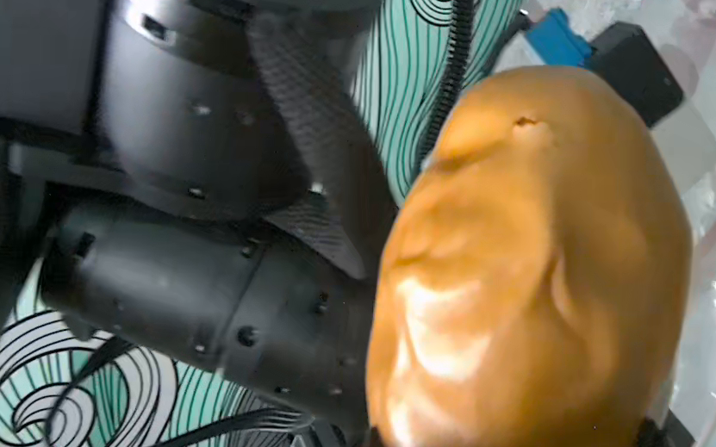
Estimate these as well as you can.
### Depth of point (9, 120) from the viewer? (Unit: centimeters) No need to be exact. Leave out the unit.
16

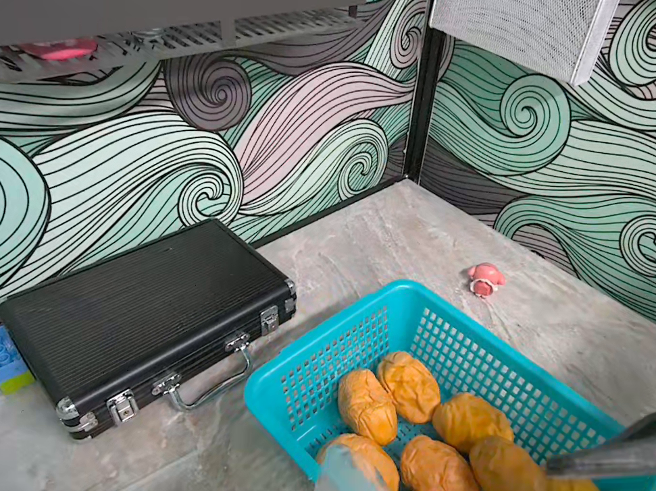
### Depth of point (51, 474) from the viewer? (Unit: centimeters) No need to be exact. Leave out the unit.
49

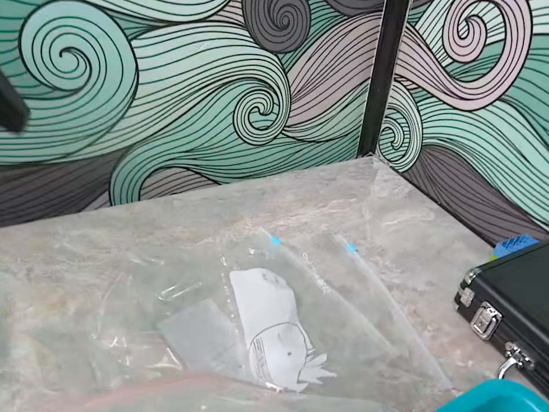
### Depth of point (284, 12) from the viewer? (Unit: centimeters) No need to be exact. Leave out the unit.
68

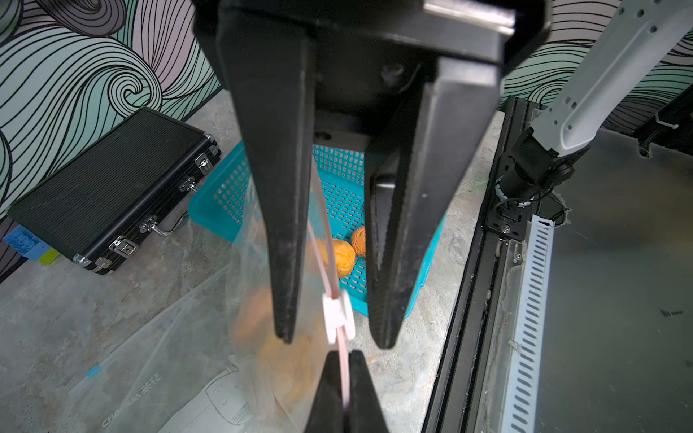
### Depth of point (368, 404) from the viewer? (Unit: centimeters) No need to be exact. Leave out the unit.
7

